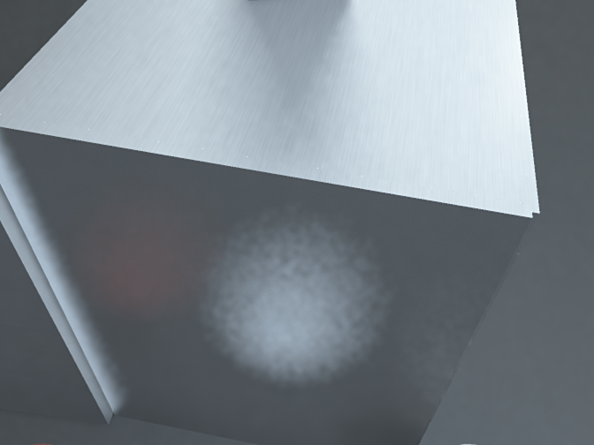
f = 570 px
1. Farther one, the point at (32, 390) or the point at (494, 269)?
The point at (32, 390)
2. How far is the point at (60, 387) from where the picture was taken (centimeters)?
~45.5 centimeters
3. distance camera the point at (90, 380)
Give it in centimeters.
~45.0 centimeters
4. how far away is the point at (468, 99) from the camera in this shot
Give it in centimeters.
~29.5 centimeters
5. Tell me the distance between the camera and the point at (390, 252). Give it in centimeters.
~27.4 centimeters
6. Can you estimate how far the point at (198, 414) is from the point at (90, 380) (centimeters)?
~9.0 centimeters
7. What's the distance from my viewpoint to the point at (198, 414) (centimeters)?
~47.3 centimeters
